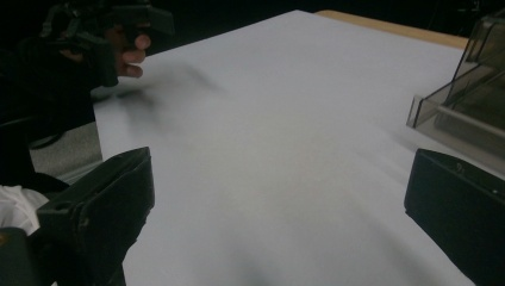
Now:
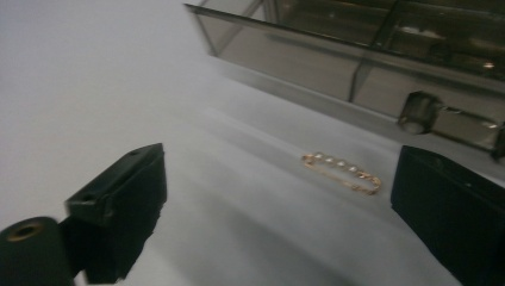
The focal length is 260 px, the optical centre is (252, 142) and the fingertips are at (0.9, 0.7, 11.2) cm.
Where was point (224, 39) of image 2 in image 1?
[424, 117]
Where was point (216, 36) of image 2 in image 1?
[423, 115]
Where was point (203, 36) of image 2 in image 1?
[414, 115]
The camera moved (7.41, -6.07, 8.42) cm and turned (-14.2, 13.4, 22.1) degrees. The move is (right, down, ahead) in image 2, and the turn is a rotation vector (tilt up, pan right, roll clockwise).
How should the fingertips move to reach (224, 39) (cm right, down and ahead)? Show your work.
In image 1: (424, 117)
Lens distortion: small
Corrected for the turn = (424, 117) rotated by (14.2, -13.4, -22.1) degrees = (326, 6)
Parallax in x = 326 - 224 = 102 px
Pixels from centre = 326 - 252 = 74 px
Depth = (focal length * move right - pixels from centre * move ahead) / parallax = (260 * 7.41 - 74 * 8.42) / 102 = (1926.6 - 623.08) / 102 = 1303.52 / 102 = 12.8 cm
Right of the camera = (x - centre x) * depth / focal length = (224 - 252) * 12.8 / 260 = -1.4 cm
Down from the camera = (y - centre y) * depth / focal length = (39 - 142) * 12.8 / 260 = -5.1 cm
Offset = (right, down, depth) - fingertips = (-1.4, -5.1, 12.8) - (0.9, 0.7, 11.2) = (-2.3, -5.8, 1.6) cm
Between the fingers? no
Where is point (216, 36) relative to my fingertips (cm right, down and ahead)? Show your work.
In image 1: (423, 115)
Lens distortion: small
Corrected for the turn = (423, 115) rotated by (14.2, -13.4, -22.1) degrees = (324, 4)
Parallax in x = 324 - 216 = 108 px
Pixels from centre = 324 - 252 = 72 px
Depth = (focal length * move right - pixels from centre * move ahead) / parallax = (260 * 7.41 - 72 * 8.42) / 108 = (1926.6 - 606.24) / 108 = 1320.36 / 108 = 12.2 cm
Right of the camera = (x - centre x) * depth / focal length = (216 - 252) * 12.2 / 260 = -1.7 cm
Down from the camera = (y - centre y) * depth / focal length = (36 - 142) * 12.2 / 260 = -5.0 cm
Offset = (right, down, depth) - fingertips = (-1.7, -5.0, 12.2) - (0.9, 0.7, 11.2) = (-2.6, -5.7, 1.0) cm
Between the fingers? no
